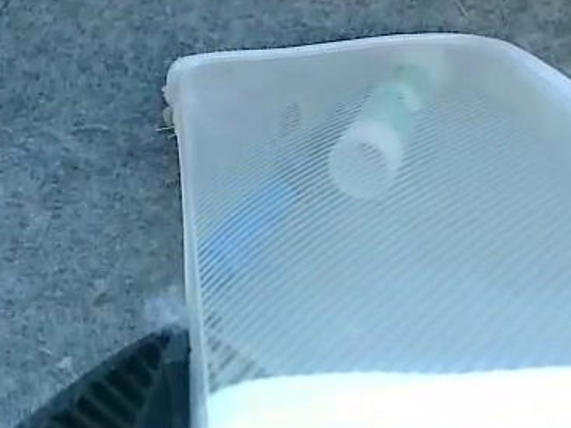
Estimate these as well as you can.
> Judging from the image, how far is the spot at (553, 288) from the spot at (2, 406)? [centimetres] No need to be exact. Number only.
25
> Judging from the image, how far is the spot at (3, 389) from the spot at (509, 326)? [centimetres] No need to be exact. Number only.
23
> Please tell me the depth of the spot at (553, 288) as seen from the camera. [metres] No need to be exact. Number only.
0.26
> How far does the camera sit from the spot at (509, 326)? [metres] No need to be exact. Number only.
0.26
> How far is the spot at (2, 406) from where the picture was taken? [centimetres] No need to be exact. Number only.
32
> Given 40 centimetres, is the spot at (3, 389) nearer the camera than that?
yes
